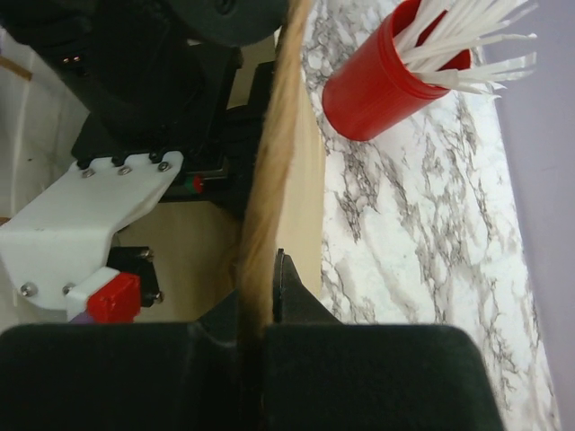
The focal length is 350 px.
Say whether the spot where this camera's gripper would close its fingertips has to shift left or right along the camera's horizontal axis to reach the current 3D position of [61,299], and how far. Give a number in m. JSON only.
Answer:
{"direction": "left", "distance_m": 0.083}

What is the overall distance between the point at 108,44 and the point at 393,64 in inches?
11.66

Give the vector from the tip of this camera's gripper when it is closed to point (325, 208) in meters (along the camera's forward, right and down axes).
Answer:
(0.316, 0.053, -0.031)

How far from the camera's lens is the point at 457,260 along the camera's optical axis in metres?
0.537

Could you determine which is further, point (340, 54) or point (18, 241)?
point (340, 54)

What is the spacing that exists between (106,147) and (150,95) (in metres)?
0.040

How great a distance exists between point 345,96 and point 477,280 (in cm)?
35.2

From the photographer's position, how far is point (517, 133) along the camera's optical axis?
597mm

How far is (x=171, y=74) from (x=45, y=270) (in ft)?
0.307

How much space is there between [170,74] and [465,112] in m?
0.572

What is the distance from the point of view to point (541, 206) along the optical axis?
0.575 metres

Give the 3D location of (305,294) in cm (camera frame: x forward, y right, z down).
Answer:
(9.9, 0.4, 2.1)

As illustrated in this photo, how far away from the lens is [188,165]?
0.159m

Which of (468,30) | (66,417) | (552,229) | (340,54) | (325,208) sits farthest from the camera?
(552,229)

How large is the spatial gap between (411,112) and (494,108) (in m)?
0.303

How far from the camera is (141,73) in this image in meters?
0.142

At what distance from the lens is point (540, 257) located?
583mm

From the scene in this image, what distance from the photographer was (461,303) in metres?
0.528

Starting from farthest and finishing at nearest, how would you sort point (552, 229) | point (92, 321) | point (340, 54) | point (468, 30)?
point (552, 229) > point (340, 54) > point (468, 30) > point (92, 321)

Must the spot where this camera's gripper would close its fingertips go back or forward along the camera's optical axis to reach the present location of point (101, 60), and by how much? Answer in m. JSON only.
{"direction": "back", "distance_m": 0.018}

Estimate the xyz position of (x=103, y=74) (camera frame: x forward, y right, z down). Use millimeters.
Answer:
(135, -72, -56)

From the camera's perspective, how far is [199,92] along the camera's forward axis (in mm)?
168

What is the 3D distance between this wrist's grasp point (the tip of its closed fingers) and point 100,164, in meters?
0.096

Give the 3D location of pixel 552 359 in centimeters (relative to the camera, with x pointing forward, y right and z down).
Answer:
(57.6, 43.5, 23.5)

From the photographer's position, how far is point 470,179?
571 millimetres

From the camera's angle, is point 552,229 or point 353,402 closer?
point 353,402

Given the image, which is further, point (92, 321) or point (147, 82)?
point (147, 82)
